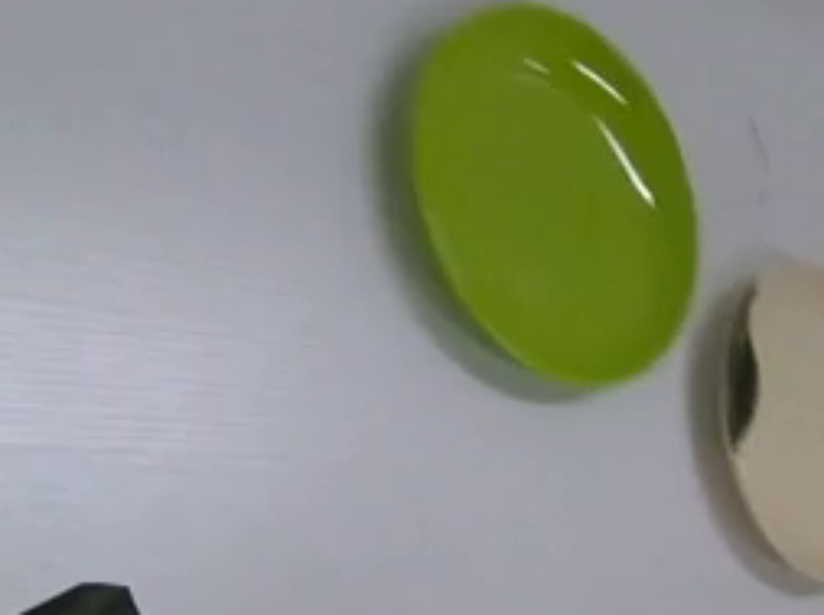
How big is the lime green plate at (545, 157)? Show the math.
Physical size ~ 14.4 cm
Edge pixels: (493, 12), (615, 380)
Size in the image = sqrt((615 - 493)**2 + (380 - 12)**2) = 388 px
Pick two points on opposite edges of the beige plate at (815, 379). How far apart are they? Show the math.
Physical size ~ 14.8 cm
Edge pixels: (819, 268), (819, 580)
Size in the image = 580 - 268 = 312 px
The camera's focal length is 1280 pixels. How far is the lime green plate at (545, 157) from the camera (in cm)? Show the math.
Distance = focal length * physical size / size in the image = 1280 * 14.4 / 388 = 47.5 cm
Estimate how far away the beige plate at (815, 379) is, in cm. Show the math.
Distance = focal length * physical size / size in the image = 1280 * 14.8 / 312 = 60.7 cm
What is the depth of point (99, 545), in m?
0.352
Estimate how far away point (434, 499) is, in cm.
43.6
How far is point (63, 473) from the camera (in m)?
0.348
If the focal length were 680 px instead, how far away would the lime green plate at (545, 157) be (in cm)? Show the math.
Distance = focal length * physical size / size in the image = 680 * 14.4 / 388 = 25.2 cm
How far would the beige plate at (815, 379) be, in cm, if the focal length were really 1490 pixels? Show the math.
Distance = focal length * physical size / size in the image = 1490 * 14.8 / 312 = 70.7 cm
